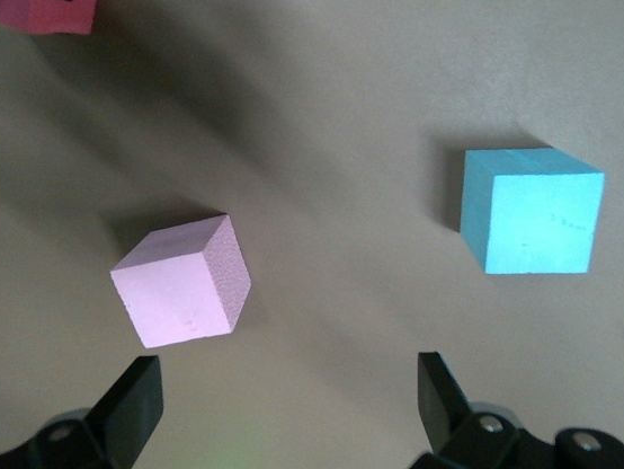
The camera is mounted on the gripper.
Input: If a person described the pink block seen at <183, 283> as being to the left of the sky-blue block seen at <531, 201> here, did they make an error?
Output: No
Input: Measuring the sky-blue block seen at <531, 201>'s sideways offset from the gripper along the camera's left-to-right axis, is it positive or negative?
Output: Positive
Input: Is the claim 'the pink block seen at <183, 283> is not on the left side of the photo' correct?
Output: No
